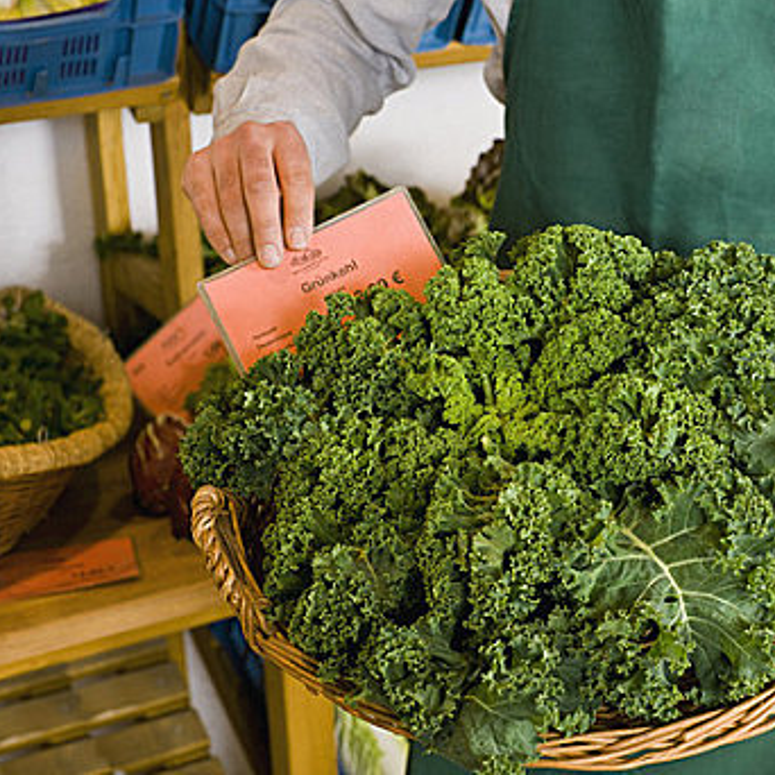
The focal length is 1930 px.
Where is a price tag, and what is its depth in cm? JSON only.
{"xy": [320, 273], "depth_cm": 123.1}
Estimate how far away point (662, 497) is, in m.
1.069
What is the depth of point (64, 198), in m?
1.845
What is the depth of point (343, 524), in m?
1.115
